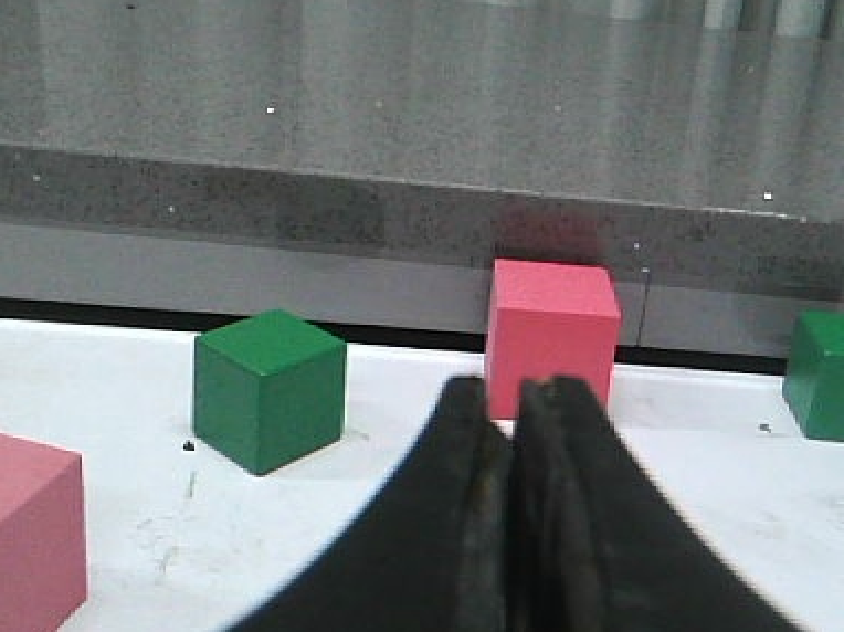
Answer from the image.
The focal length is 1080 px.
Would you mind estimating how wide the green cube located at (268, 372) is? roughly 6.3cm
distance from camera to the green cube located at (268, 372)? roughly 44.7cm
